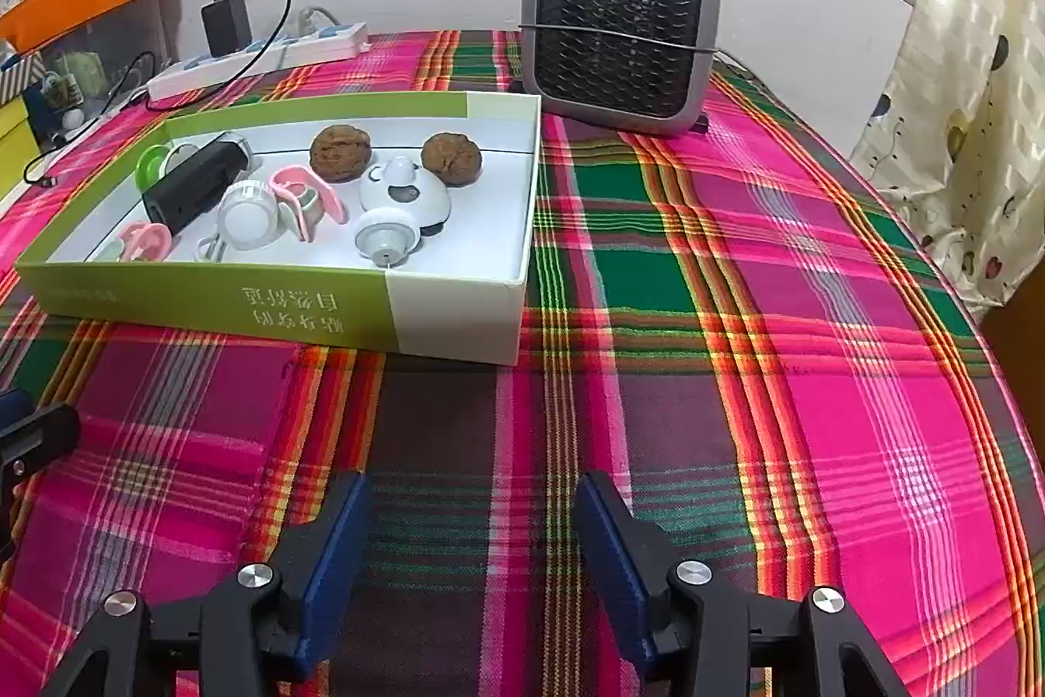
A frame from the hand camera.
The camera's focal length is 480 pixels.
> After rotating this photo by 360 degrees, is the grey fan heater to the left or right of the white round gadget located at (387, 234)?
right
> A list of the two items meant to run from right to left was accidentally written left to right. Which item heads that mistaken list, the grey fan heater or the white round gadget?
the white round gadget
> In a coordinate system for this image where y increases upward, would the white round gadget get a lower y value than the grey fan heater?
yes
